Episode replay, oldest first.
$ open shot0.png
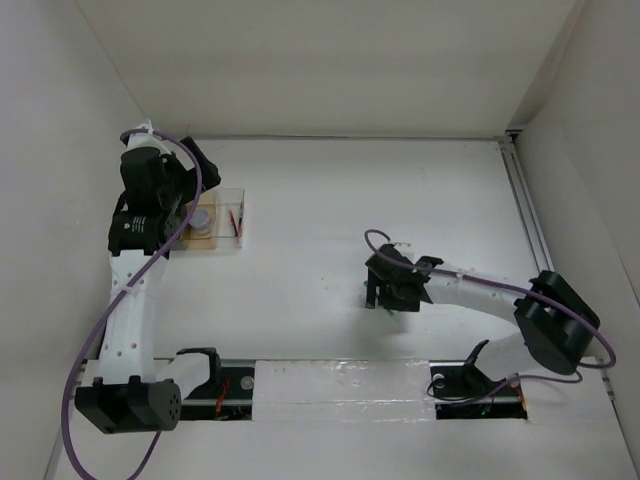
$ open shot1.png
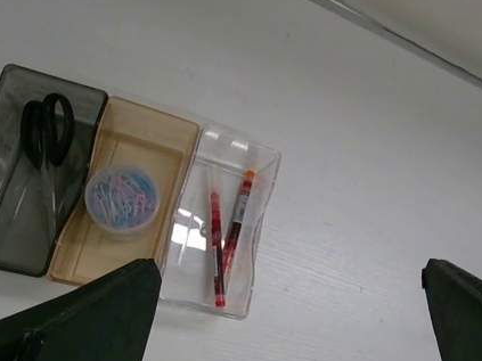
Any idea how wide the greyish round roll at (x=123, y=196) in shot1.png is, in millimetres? about 57 mm
